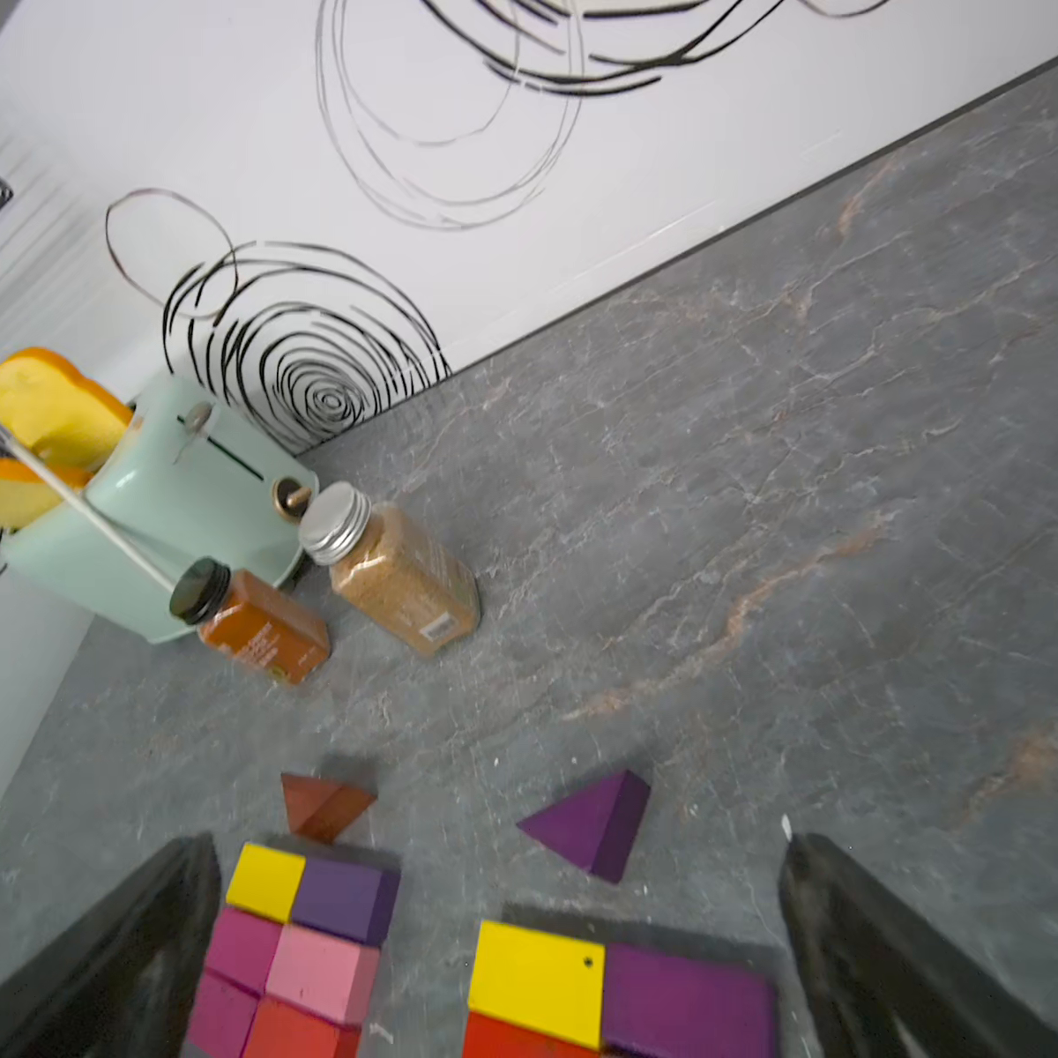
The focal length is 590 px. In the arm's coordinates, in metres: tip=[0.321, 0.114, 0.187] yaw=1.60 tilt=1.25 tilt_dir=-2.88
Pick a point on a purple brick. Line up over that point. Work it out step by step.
Purple brick: pixel (685, 1008)
Spot straight below the gripper: (785, 980)
Error right in the picture ≈ -0.035 m
Error up in the picture ≈ -0.007 m
Picture right, in the arm's axes = (cos(yaw), sin(yaw)) = (cos(1.60), sin(1.60)) = (-0.029, 1.000)
Picture up, in the arm's axes = (-sin(yaw), cos(yaw)) = (-1.000, -0.029)
Move = error right · picture right + error up · picture up = -0.035 · (-0.029, 1.000) + (-0.007) · (-1.000, -0.029) = (0.008, -0.035) m
Goal = tip + move = (0.321, 0.114) + (0.008, -0.035) = (0.329, 0.079) m
Length of the move = √(0.008² + (-0.035)²) = 0.036 m
Lined up to begin with (within 0.02 m)? 0.036 ≥ 0.02, so no
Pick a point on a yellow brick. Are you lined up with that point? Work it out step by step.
Yellow brick: pixel (538, 979)
Spot straight below the gripper: (785, 980)
Error right in the picture ≈ -0.095 m
Error up in the picture ≈ 0.004 m
Picture right, in the arm's axes = (cos(yaw), sin(yaw)) = (cos(1.60), sin(1.60)) = (-0.029, 1.000)
Picture up, in the arm's axes = (-sin(yaw), cos(yaw)) = (-1.000, -0.029)
Move = error right · picture right + error up · picture up = -0.095 · (-0.029, 1.000) + 0.004 · (-1.000, -0.029) = (-0.001, -0.095) m
Goal = tip + move = (0.321, 0.114) + (-0.001, -0.095) = (0.320, 0.019) m
Length of the move = √((-0.001)² + (-0.095)²) = 0.095 m
Lined up (within 0.02 m)? 0.095 ≥ 0.02, so no
